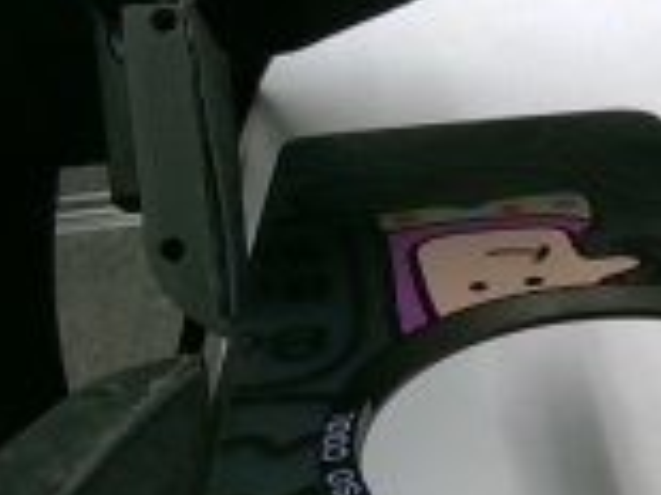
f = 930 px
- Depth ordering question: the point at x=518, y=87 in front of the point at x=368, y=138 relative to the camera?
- No.
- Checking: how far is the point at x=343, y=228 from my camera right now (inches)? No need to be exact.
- 5 in.
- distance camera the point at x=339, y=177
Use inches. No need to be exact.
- 6 in.
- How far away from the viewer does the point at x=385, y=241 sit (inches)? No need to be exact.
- 5 in.
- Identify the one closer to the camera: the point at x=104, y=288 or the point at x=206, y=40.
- The point at x=206, y=40.
